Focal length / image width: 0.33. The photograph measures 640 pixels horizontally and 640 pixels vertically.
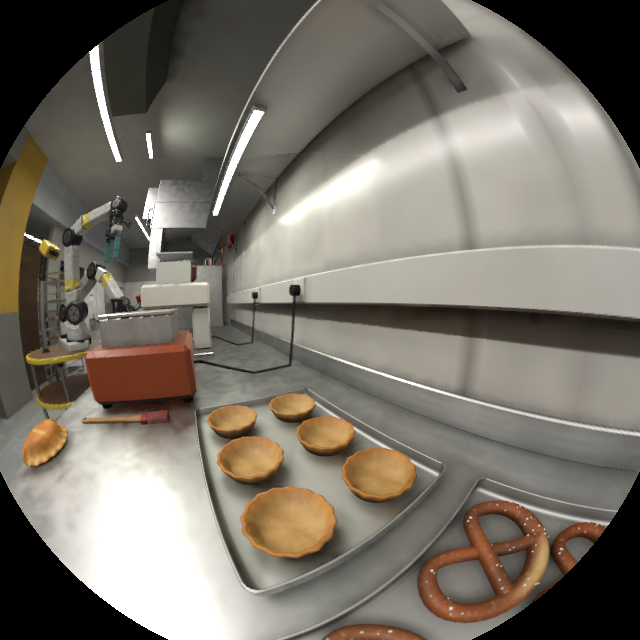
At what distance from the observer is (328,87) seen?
33.5 cm

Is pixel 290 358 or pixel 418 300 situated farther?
pixel 290 358

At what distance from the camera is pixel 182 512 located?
0.123 metres

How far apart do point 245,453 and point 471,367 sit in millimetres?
355

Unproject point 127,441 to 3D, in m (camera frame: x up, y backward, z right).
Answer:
(-0.196, -0.203, -0.310)

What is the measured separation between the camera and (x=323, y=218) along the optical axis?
1.889 feet

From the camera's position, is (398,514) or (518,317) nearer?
(398,514)

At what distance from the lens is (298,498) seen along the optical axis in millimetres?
162

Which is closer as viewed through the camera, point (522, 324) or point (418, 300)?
point (522, 324)

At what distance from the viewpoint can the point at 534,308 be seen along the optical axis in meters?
0.158

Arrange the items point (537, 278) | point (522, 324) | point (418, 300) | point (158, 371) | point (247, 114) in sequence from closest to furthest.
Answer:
point (537, 278), point (522, 324), point (418, 300), point (158, 371), point (247, 114)

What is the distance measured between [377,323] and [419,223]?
0.220 m

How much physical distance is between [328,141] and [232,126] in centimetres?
260.3

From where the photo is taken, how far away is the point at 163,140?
5.299ft

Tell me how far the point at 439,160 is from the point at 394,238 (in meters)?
0.185

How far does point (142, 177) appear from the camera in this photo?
2.231 m

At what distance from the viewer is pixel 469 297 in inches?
9.24

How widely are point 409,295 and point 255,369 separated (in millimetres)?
506

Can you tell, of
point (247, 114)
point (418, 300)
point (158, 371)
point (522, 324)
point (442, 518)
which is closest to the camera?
point (442, 518)

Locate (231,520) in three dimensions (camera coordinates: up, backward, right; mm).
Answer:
(-196, -130, -87)

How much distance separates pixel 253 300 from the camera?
1051mm

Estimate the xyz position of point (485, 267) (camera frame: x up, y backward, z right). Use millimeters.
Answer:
(67, -210, 212)

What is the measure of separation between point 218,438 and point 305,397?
18.4cm
